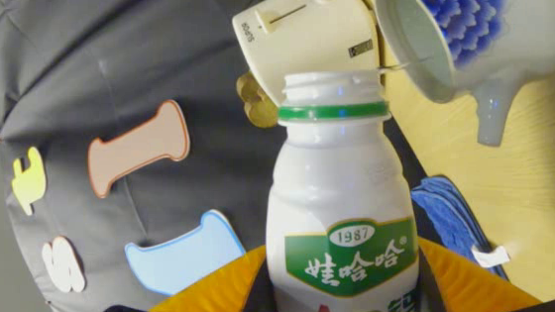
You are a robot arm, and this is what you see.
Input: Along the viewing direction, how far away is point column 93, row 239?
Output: 27.7 inches
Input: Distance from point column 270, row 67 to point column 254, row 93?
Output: 4.1 inches
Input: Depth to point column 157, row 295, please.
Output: 24.6 inches
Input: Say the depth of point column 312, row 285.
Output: 4.2 inches
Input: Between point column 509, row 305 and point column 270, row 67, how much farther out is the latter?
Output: 10.7 inches
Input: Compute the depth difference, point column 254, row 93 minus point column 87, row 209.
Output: -10.8 inches
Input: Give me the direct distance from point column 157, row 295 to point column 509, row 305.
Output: 28.5 inches
